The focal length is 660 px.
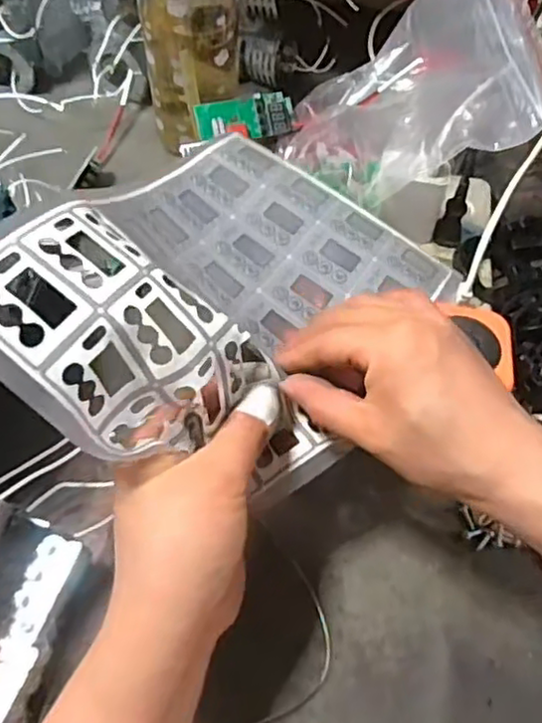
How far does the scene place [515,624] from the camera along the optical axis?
356 millimetres

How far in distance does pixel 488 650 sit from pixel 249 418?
178 mm

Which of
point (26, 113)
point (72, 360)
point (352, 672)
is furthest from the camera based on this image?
point (26, 113)

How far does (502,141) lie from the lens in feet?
1.193

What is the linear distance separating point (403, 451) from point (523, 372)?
0.189 m

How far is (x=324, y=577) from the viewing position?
14.47 inches

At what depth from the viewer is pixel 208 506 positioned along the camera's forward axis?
0.277 metres

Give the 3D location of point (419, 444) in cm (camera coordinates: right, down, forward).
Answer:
(6.0, 3.2, 26.5)

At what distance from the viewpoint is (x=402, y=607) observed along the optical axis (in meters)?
0.362

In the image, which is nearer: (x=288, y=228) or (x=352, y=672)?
(x=352, y=672)

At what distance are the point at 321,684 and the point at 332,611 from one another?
33 millimetres

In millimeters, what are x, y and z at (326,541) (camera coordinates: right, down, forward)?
(32, 97, 377)

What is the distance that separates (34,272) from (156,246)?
96mm

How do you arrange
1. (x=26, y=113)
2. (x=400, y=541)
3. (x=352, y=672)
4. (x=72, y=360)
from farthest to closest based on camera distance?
(x=26, y=113) → (x=400, y=541) → (x=352, y=672) → (x=72, y=360)

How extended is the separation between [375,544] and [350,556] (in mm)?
16

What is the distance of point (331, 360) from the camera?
293mm

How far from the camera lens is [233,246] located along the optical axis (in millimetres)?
376

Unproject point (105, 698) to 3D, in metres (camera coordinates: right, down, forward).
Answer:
(-0.057, 0.116, 0.254)

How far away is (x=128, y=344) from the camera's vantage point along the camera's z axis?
0.265m

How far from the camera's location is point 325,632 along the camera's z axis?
35.3 centimetres

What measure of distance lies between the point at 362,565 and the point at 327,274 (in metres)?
0.162

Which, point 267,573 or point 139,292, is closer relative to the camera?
point 139,292

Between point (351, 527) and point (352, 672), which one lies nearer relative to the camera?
point (352, 672)
